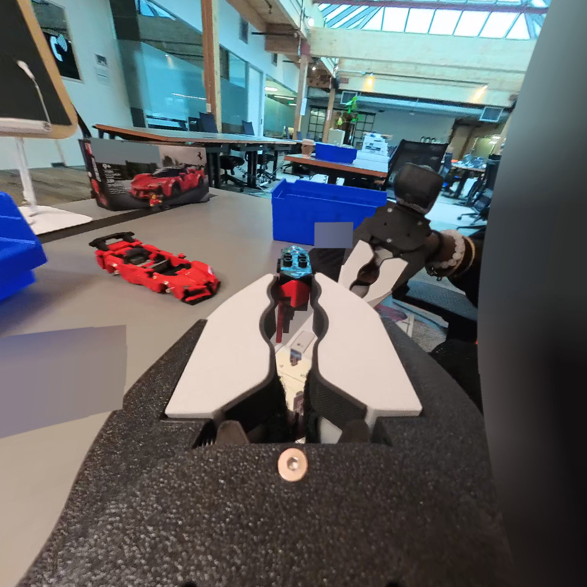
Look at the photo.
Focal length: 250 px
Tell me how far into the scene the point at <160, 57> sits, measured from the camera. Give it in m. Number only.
4.370
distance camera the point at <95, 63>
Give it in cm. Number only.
391.1
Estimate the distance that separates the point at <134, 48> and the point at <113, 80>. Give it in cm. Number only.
63.1
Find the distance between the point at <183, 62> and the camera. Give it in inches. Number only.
182.8
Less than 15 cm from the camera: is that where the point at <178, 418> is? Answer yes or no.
Yes.
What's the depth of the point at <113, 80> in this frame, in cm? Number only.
419.4
